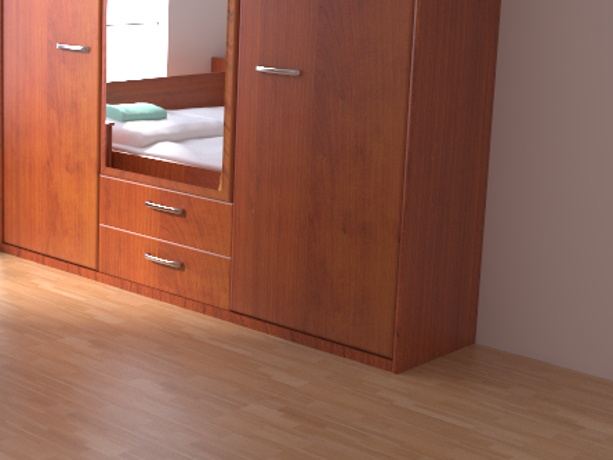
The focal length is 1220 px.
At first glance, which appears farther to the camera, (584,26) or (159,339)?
(159,339)

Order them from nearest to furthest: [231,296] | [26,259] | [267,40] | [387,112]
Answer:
1. [387,112]
2. [267,40]
3. [231,296]
4. [26,259]

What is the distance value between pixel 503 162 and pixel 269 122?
77cm

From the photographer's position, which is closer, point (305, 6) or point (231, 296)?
point (305, 6)

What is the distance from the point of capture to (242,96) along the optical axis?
4.14 m

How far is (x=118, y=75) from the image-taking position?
449cm

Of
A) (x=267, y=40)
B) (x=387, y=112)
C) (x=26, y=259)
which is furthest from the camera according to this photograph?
(x=26, y=259)

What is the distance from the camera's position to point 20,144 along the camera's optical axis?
16.1 feet

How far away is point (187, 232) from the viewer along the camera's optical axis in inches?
174

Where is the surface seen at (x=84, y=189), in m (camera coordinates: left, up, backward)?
(0.86, 0.15, -4.71)

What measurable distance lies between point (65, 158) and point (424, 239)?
5.23 feet

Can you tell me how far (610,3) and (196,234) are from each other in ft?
5.19

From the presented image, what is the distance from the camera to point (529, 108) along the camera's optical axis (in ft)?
13.2

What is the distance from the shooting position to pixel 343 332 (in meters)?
4.02

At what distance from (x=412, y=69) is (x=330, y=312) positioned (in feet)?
2.80

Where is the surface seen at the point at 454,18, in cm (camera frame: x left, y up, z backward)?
(-45, 65, -382)

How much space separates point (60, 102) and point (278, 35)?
3.75 feet

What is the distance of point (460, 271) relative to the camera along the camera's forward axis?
411 centimetres

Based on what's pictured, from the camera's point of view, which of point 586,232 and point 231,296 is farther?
point 231,296

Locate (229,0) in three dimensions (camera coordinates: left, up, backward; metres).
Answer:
(0.26, 0.77, -4.11)

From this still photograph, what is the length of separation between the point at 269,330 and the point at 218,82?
0.87 meters

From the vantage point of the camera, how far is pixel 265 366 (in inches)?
154

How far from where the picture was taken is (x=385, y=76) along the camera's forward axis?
3773 mm
